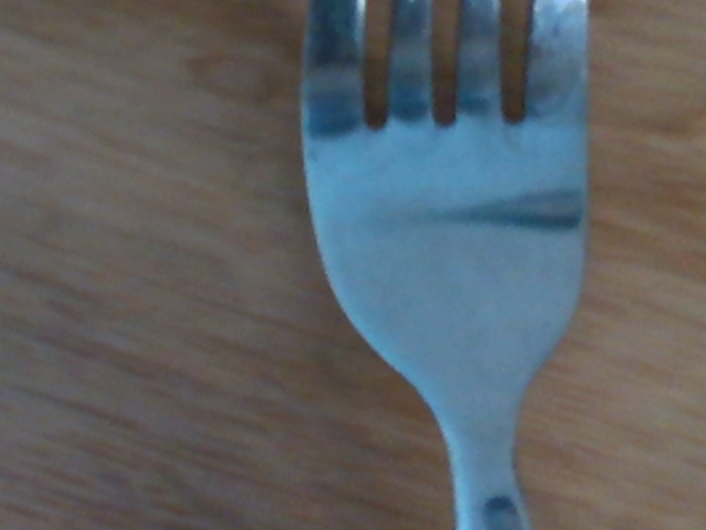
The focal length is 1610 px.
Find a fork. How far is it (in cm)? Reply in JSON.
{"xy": [451, 233], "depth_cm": 16.0}
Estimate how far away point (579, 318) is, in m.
0.164
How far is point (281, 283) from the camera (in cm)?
16.4
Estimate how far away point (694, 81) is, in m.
0.165
